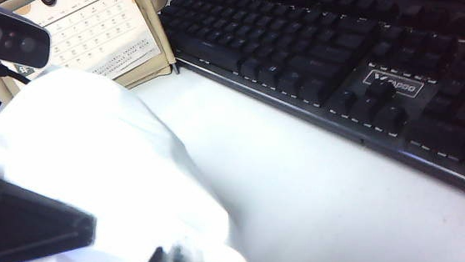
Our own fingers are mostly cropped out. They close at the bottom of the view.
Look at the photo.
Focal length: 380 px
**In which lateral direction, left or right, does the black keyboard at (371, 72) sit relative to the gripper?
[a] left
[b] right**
[b]

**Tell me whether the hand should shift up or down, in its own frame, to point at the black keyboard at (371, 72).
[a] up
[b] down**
[b]

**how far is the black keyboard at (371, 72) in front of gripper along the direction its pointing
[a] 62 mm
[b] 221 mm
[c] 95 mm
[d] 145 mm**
[b]

